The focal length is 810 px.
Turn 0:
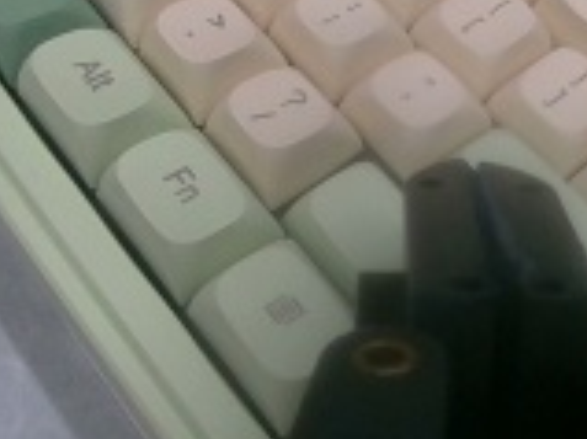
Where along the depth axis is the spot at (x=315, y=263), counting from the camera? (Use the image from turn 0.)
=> Somewhere near 0.111 meters.
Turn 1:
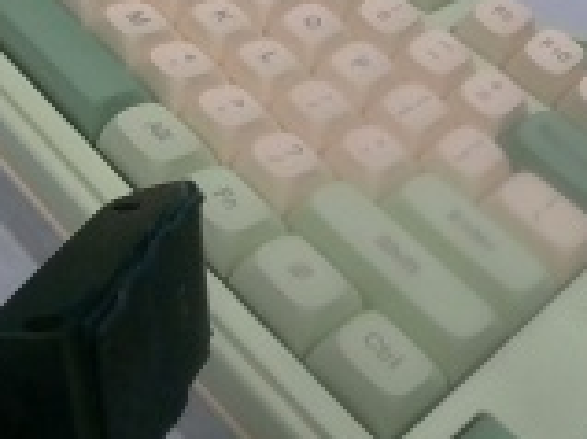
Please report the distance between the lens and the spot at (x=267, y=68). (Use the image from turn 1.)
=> The spot at (x=267, y=68) sits about 0.200 meters away.
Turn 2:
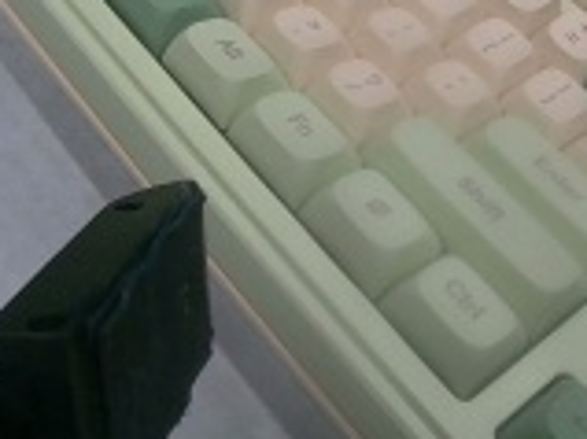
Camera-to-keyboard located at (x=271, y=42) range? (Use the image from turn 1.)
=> About 0.207 meters from the camera.
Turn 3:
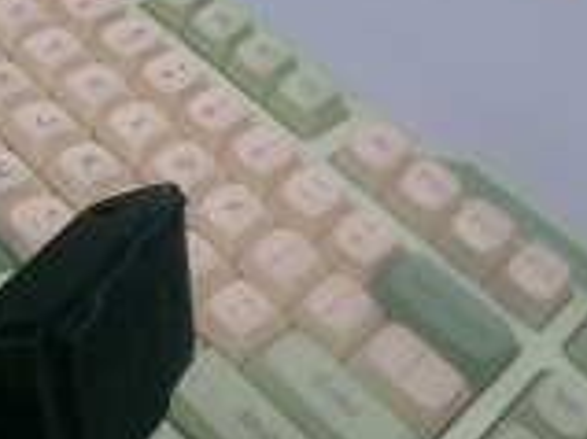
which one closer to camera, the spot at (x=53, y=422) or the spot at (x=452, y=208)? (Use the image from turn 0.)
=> The nearer one is the spot at (x=452, y=208).
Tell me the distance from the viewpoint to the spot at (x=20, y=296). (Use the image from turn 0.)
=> 0.136 meters or so.
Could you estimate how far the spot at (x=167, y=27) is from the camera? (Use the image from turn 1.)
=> That's 0.206 meters.
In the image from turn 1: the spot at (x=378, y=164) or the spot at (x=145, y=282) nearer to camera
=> The spot at (x=145, y=282), it seems.
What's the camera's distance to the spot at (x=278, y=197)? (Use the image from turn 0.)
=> I'd say 0.116 meters.
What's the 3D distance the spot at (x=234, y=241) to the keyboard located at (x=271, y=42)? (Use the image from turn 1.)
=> It comes to 0.065 meters.
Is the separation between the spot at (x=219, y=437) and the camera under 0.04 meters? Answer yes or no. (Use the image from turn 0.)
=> no
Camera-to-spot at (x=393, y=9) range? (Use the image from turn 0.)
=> 0.133 meters, roughly.
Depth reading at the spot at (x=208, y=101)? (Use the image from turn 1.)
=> Depth: 0.189 meters.
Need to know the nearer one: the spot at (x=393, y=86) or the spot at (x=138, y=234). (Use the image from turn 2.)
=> Pretty sure it's the spot at (x=138, y=234).
